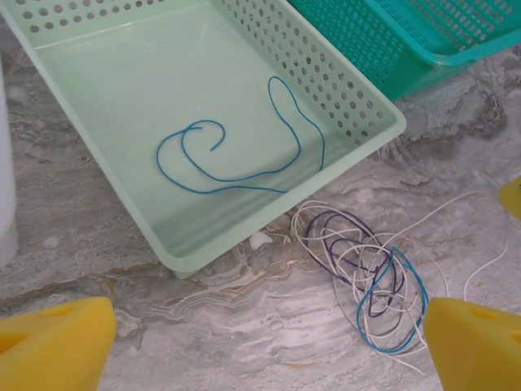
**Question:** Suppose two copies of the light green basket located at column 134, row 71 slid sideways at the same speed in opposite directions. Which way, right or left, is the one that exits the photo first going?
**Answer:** left

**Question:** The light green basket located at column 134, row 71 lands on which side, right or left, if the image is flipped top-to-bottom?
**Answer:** left

